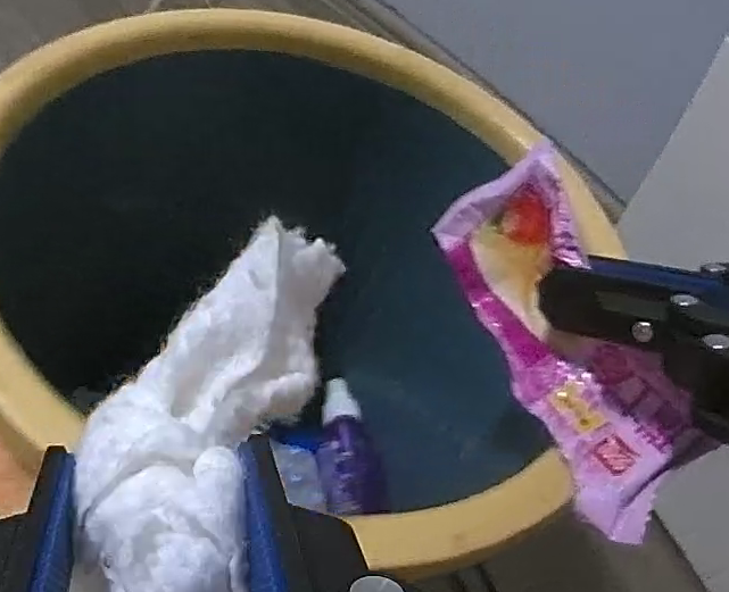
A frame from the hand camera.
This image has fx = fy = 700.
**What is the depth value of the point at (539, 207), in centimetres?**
20.7 centimetres

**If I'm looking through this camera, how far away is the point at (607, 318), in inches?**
7.1 inches

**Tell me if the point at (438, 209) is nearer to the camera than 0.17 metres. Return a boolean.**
false

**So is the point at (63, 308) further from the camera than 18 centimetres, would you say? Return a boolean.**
true

